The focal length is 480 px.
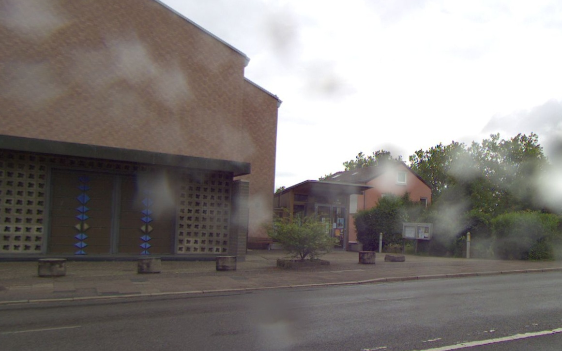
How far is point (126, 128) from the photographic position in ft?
76.4

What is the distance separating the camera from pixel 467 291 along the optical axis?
31.4 feet

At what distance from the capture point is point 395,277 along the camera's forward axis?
12966mm

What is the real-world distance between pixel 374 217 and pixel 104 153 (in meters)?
16.3

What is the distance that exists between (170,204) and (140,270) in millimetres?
6876

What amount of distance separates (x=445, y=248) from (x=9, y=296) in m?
19.1

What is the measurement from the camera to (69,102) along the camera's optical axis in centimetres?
2247

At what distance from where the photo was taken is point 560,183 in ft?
142

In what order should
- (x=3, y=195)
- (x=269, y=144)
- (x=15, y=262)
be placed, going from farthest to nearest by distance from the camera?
1. (x=269, y=144)
2. (x=3, y=195)
3. (x=15, y=262)

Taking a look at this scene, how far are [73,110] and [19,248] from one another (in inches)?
267

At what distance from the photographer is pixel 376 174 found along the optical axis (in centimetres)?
5092

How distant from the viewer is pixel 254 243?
28062mm

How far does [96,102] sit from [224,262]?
11928mm

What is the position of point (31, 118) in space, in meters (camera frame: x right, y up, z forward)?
(-10.14, 2.21, 21.83)

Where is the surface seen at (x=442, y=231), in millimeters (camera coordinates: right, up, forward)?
(8614, -2867, 24347)

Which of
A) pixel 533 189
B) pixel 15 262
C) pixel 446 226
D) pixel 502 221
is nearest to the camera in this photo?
pixel 15 262

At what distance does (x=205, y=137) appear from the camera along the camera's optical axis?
24.7 metres

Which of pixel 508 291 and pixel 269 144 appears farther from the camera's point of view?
pixel 269 144

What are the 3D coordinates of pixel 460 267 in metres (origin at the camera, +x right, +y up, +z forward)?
(5.94, -2.92, 15.03)

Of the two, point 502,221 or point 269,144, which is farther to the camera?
point 269,144

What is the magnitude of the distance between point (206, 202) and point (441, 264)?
10.1 meters

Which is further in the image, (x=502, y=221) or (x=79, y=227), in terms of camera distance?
(x=502, y=221)

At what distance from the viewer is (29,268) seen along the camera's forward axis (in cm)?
1454
